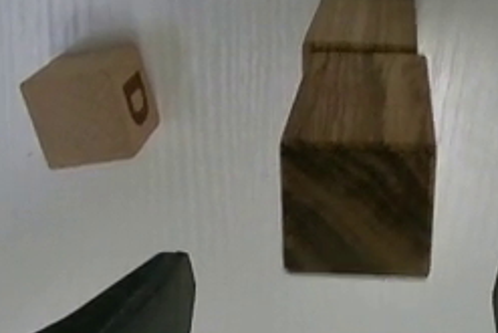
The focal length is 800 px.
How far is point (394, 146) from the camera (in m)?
0.147
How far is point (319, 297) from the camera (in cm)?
30.3
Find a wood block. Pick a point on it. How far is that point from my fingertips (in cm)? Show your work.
Where the fingertips would meet: at (336, 278), depth ~ 14.9 cm
Wood block: at (91, 107), depth ~ 24.5 cm
Ahead = object depth - fingertip depth = 24.5 - 14.9 = 9.6 cm
Right of the fingertips ~ -7.7 cm
Down from the fingertips ~ -3.9 cm
Straight-line distance = sqrt(ahead**2 + right**2 + down**2) = sqrt(9.6**2 + (-7.7)**2 + (-3.9)**2) = 12.9 cm
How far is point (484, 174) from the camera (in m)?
0.278
